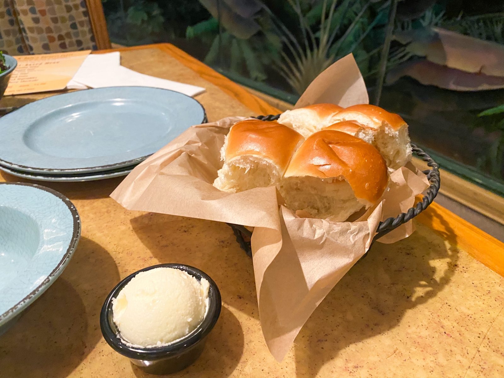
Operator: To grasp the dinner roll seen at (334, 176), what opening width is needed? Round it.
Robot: 8 cm
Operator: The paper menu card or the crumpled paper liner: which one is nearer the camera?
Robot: The crumpled paper liner
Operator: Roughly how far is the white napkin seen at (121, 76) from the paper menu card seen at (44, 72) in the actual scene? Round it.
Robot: 12 cm
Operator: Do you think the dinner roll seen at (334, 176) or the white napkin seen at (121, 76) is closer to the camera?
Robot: The dinner roll
